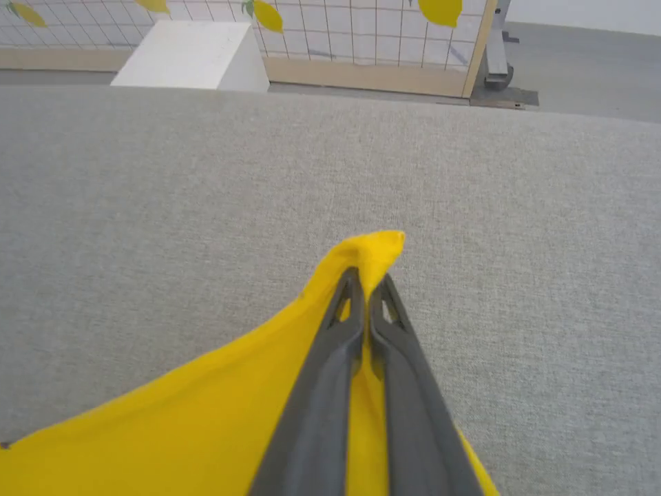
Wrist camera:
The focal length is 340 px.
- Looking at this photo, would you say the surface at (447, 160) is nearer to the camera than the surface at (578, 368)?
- nope
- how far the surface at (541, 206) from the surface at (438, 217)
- 2.6 inches
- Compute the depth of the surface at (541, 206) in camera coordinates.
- 7.9 inches
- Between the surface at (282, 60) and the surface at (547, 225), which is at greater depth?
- the surface at (282, 60)
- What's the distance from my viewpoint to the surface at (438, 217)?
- 8.0 inches
